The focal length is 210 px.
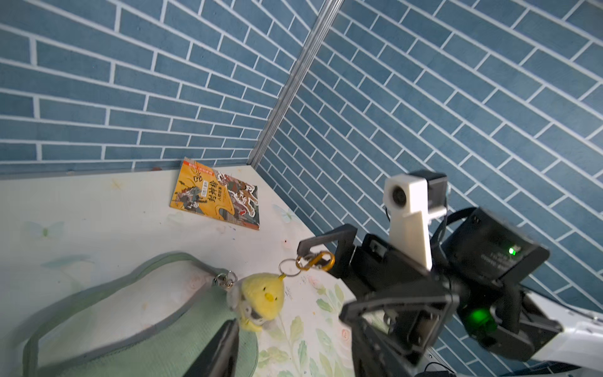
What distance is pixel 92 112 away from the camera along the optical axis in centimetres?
39.1

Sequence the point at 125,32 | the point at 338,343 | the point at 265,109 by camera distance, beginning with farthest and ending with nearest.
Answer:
the point at 265,109
the point at 338,343
the point at 125,32

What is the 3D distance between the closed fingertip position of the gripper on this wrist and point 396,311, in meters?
0.129

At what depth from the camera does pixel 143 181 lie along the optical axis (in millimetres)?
489

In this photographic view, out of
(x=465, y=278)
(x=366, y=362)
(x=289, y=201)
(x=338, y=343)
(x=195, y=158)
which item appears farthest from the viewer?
(x=289, y=201)

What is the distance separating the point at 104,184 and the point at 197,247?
0.220 meters

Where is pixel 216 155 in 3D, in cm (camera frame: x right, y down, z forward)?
(-26.4, -14.5, 71.3)

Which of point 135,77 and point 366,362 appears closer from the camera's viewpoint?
point 366,362

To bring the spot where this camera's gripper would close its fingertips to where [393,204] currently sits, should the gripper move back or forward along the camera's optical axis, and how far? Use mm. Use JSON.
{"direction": "forward", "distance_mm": 111}

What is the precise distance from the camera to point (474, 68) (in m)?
0.493

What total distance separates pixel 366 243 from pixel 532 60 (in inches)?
22.20

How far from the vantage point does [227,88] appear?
56.5 cm

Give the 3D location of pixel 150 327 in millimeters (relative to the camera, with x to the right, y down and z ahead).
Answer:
(-215, 174, 315)

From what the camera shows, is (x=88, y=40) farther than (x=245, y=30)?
No

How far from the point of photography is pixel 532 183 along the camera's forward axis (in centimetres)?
47.7

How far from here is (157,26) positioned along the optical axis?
1.223ft

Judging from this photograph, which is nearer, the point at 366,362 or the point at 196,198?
the point at 366,362

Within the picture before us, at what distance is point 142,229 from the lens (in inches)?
16.15

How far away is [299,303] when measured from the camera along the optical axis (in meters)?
0.496

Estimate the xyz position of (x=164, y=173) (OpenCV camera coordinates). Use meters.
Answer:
(-0.336, -0.070, 0.545)

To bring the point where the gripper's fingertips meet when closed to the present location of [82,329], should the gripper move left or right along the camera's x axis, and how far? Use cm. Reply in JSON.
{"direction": "left", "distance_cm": 27.8}

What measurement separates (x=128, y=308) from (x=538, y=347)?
0.512m

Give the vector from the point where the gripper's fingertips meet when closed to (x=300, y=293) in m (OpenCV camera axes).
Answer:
(0.014, 0.160, 0.423)

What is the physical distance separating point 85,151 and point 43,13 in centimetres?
21.9

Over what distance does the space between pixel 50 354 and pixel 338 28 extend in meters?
0.858

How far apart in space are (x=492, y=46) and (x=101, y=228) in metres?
0.870

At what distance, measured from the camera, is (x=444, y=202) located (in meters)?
0.187
